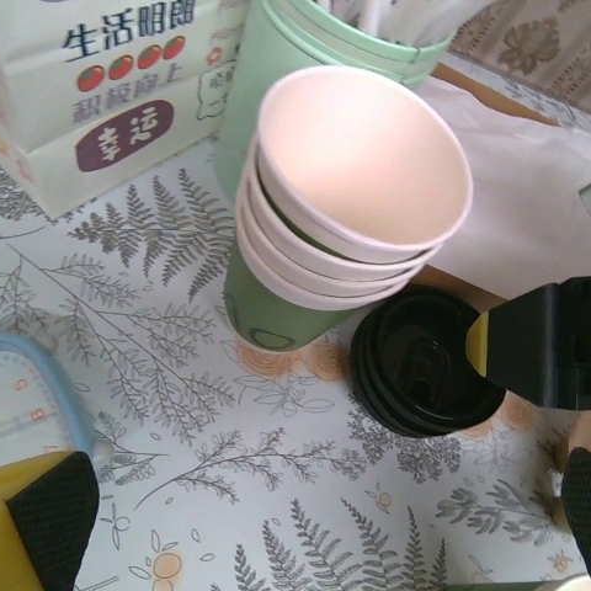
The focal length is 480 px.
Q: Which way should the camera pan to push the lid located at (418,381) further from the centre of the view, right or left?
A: left
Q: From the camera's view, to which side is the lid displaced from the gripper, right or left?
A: right
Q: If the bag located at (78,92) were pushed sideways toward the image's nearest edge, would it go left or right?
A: left
